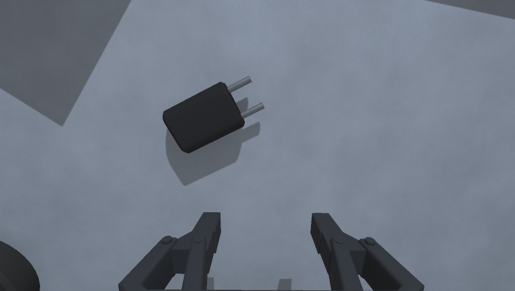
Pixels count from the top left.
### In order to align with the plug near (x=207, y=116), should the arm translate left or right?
left

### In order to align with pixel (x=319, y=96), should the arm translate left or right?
right

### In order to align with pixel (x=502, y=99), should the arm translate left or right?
right

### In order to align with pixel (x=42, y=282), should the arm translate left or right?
left

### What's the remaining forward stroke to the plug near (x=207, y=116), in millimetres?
22 millimetres

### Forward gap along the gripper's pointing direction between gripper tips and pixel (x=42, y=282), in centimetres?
3.7 centimetres

